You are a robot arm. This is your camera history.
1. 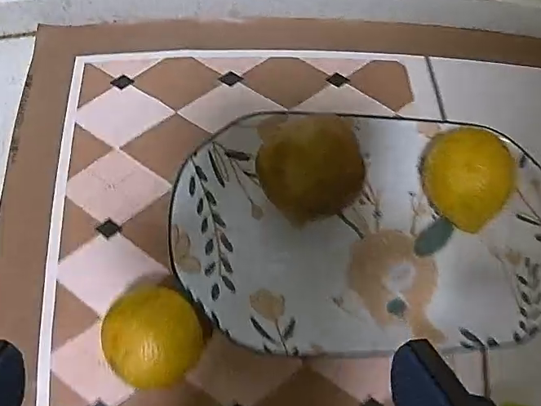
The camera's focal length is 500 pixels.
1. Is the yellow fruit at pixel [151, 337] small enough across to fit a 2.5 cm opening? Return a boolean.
false
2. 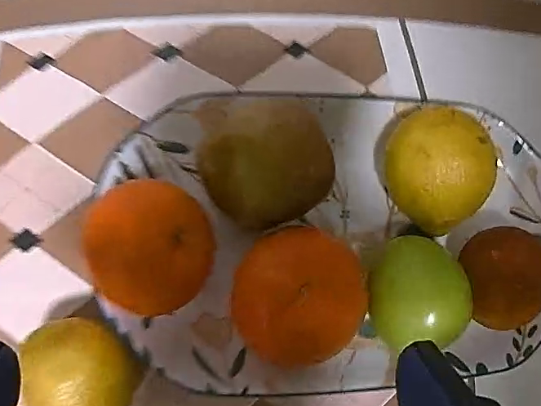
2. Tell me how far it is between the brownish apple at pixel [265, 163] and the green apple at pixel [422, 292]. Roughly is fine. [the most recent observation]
Close to 9 cm.
